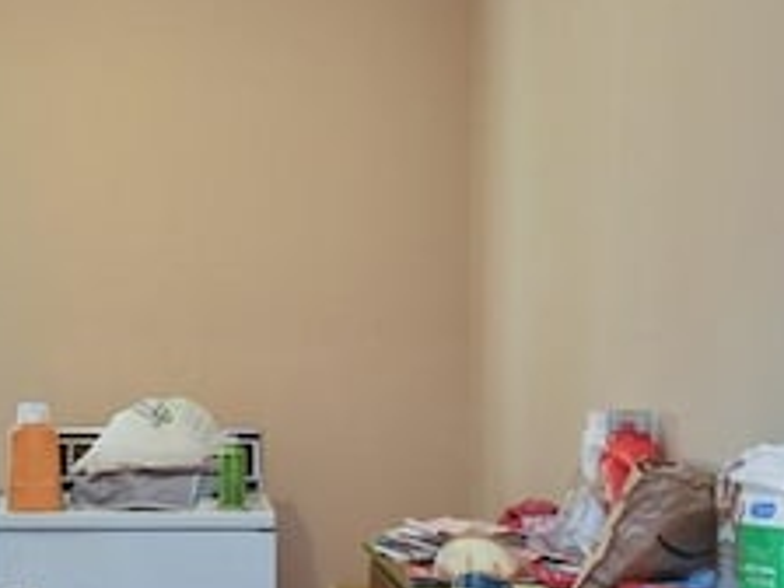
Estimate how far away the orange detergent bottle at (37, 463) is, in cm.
285.9
